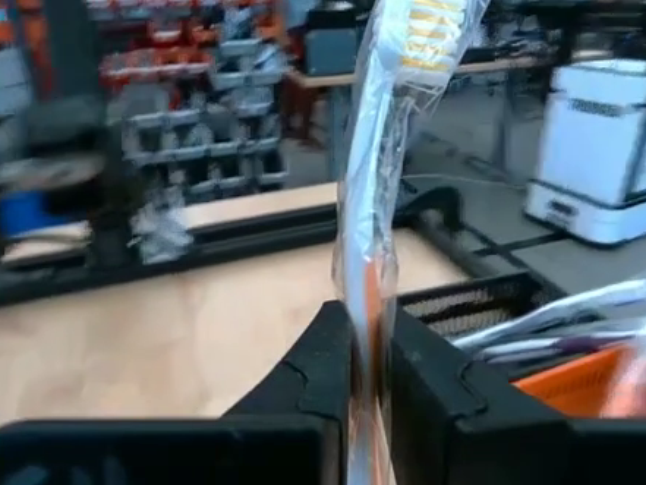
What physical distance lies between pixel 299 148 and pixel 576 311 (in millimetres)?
2981

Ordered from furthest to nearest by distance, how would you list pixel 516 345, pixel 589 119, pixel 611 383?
pixel 589 119
pixel 516 345
pixel 611 383

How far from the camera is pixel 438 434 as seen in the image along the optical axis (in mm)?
62

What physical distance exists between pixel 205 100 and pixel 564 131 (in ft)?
5.562

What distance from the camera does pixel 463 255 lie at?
539 mm

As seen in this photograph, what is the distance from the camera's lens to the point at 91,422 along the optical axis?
0.034 metres

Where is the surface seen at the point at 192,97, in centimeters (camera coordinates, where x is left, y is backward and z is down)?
(56.1, -200.4, -62.2)

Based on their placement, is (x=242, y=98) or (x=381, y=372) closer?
(x=381, y=372)

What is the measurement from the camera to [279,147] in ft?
7.261

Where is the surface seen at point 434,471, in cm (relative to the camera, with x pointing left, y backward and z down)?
(-1.5, -6.5, 3.1)

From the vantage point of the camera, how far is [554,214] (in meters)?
2.415

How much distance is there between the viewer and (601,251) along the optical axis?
2.246m

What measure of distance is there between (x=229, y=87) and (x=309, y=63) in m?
0.362

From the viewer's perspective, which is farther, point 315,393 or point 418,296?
point 418,296

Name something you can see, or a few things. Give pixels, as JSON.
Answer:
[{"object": "clear wrapper", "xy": [385, 148]}]

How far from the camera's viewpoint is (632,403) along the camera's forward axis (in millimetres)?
313

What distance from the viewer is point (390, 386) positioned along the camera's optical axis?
84 millimetres

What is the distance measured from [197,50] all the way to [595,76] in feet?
5.691
